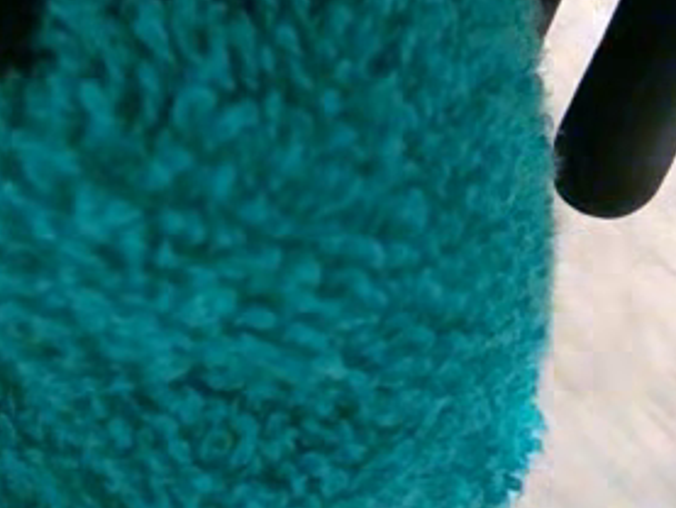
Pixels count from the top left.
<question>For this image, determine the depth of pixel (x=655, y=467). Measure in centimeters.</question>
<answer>That's 52.3 centimeters.</answer>
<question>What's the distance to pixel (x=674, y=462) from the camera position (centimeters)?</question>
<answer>Around 52.4 centimeters.</answer>
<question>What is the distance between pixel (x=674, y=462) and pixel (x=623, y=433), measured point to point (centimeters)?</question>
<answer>I get 3.1 centimeters.</answer>
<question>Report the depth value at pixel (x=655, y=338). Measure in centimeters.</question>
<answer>Estimated at 53.2 centimeters.</answer>
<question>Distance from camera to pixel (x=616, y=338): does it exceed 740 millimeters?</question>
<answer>no</answer>
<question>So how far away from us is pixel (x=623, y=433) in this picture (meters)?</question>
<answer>I'd estimate 0.524 meters.</answer>
